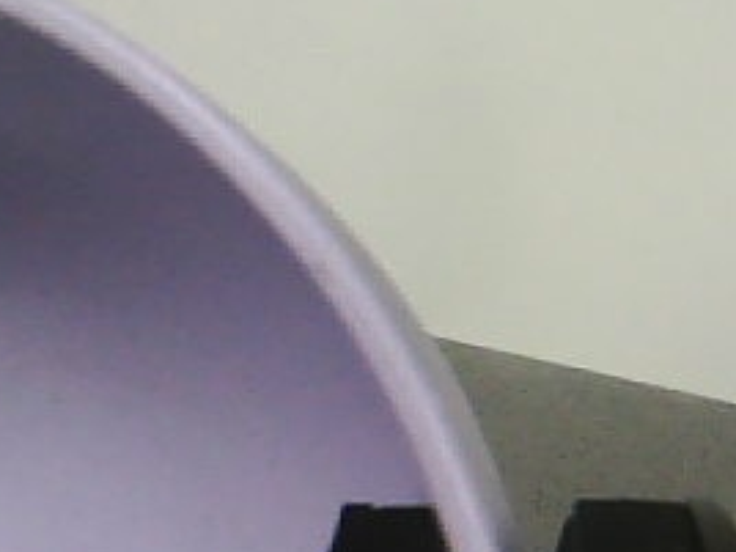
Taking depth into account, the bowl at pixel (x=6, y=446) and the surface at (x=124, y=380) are 0.7 inches apart.
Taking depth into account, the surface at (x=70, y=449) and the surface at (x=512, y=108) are 22.5 inches apart.
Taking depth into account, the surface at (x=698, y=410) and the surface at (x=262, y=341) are 24.2 inches apart.
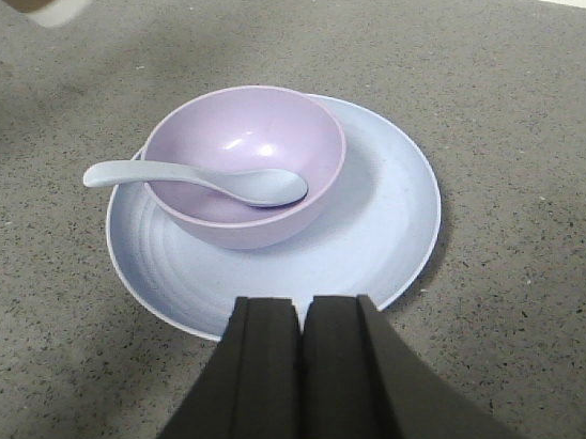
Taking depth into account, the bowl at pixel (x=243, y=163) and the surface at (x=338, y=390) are 12.8 inches apart.
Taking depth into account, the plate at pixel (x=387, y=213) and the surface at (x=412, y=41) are 9.4 inches apart.
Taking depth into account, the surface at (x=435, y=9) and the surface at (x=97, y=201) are 15.9 inches apart.
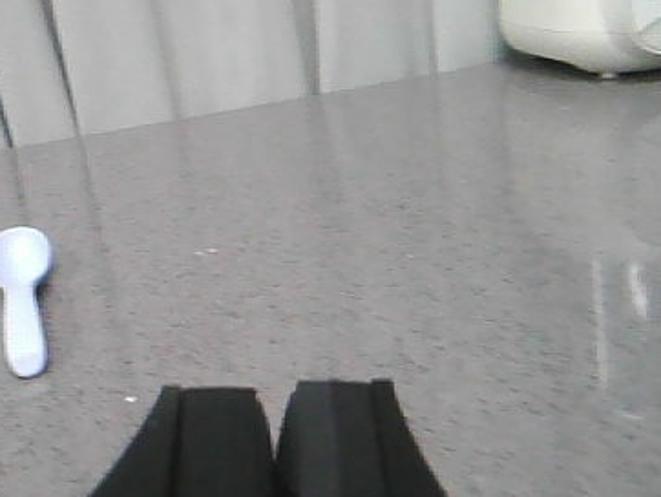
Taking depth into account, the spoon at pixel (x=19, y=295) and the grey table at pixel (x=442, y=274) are 8.5 inches apart.
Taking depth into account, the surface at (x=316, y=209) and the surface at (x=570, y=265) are 7.0 inches apart.
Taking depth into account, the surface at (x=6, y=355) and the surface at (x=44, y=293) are 2.8 inches apart.
